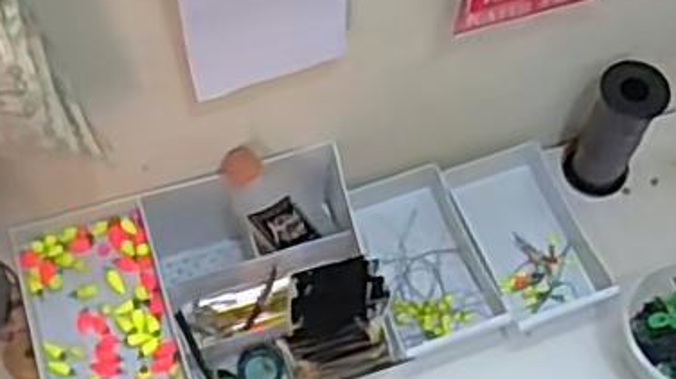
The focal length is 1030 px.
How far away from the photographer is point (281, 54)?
59.3 cm

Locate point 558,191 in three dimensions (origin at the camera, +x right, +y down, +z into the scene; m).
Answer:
(0.171, 0.001, 0.798)

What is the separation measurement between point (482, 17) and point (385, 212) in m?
0.220

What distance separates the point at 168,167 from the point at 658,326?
360mm

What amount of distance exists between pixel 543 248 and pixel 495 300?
2.60 inches

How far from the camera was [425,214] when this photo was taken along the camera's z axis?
2.639 feet

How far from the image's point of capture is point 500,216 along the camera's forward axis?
2.581ft

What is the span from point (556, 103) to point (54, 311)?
39.2 centimetres

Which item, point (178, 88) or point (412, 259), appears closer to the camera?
point (178, 88)

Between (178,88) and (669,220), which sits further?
(669,220)

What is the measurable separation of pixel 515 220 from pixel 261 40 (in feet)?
0.984

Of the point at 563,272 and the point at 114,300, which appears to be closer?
the point at 114,300

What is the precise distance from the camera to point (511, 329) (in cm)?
74.3

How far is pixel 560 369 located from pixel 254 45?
0.347 m

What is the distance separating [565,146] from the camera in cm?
82.1

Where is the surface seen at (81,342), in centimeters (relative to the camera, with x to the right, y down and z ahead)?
(-16.6, 9.9, 66.2)

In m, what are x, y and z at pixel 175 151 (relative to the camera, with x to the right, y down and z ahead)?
(-0.105, -0.024, 0.668)

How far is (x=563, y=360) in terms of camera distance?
757 millimetres

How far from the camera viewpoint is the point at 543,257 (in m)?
0.790

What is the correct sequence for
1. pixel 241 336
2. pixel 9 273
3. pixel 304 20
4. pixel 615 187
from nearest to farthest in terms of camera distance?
1. pixel 304 20
2. pixel 9 273
3. pixel 241 336
4. pixel 615 187

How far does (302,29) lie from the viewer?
1.914 feet

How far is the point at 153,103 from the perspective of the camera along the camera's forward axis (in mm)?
613

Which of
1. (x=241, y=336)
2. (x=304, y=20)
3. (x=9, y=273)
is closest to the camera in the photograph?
(x=304, y=20)
